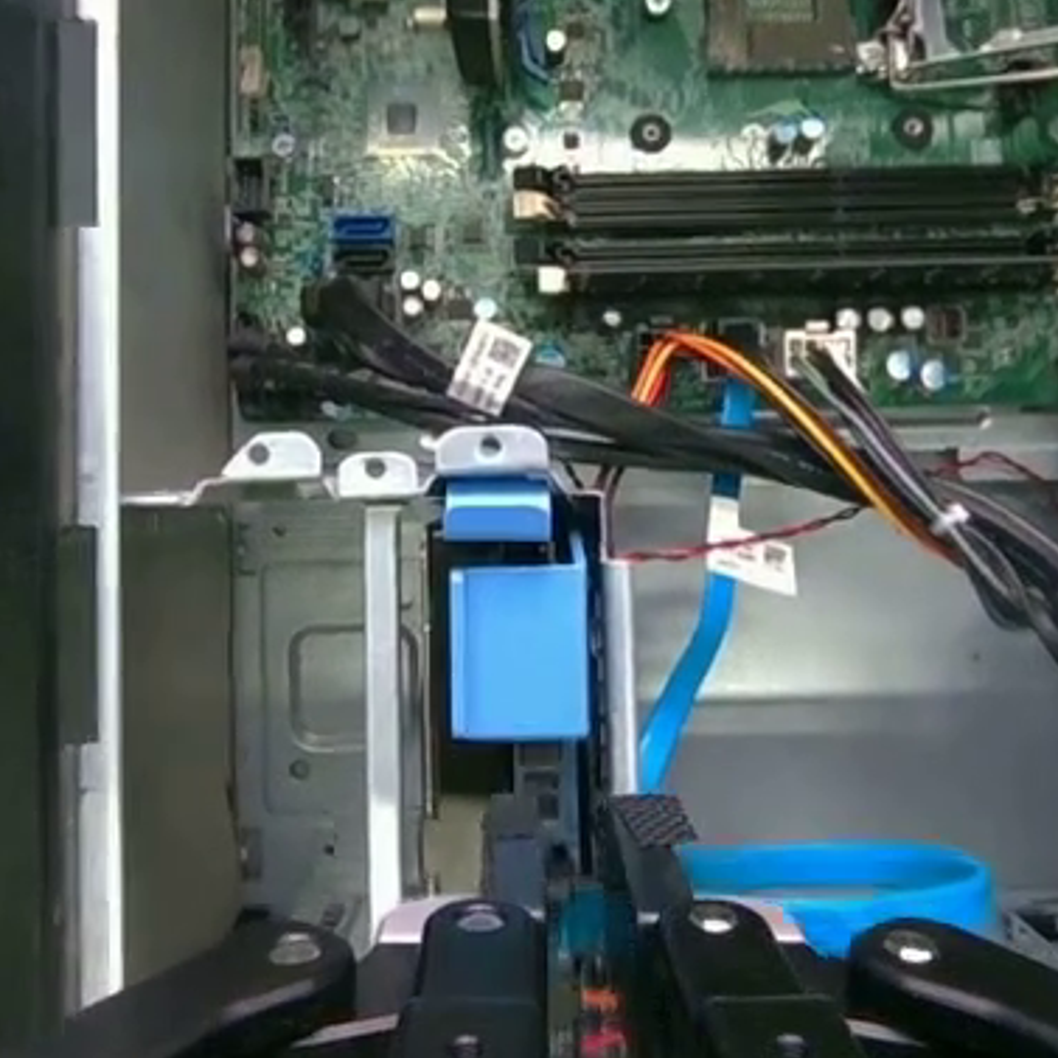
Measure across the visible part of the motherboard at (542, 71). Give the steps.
Physical span ≈ 23.3 cm
Edge pixels: (234, 71), (1045, 71)
Span in the image = 1045 - 234 = 811 px
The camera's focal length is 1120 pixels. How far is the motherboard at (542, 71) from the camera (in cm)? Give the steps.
Distance from the camera = focal length · physical span / span in the image = 1120 · 23.3 / 811 = 32.2 cm
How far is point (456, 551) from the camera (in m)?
0.18
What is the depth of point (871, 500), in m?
0.27
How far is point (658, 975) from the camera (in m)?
0.11
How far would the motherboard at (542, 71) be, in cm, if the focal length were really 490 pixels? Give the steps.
Distance from the camera = focal length · physical span / span in the image = 490 · 23.3 / 811 = 14.1 cm
